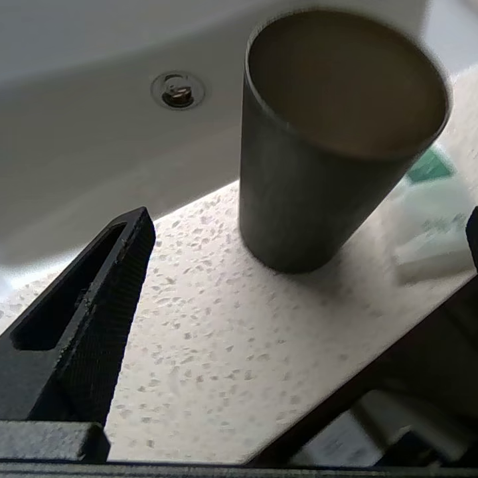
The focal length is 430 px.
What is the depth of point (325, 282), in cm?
24.0
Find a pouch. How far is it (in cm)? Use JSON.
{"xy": [435, 219], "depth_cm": 24.9}
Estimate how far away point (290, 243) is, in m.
0.206
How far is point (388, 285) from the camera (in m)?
0.245
